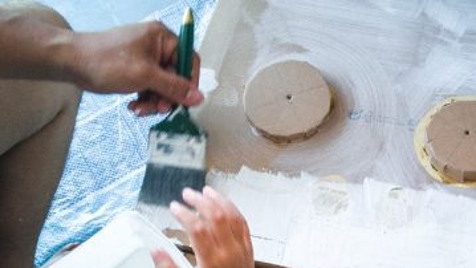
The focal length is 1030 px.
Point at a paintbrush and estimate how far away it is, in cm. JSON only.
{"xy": [175, 141], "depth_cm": 110.4}
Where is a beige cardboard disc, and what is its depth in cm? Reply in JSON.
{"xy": [470, 142], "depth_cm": 105.5}
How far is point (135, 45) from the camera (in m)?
1.063
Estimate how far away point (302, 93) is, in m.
1.089
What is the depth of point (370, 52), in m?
1.139
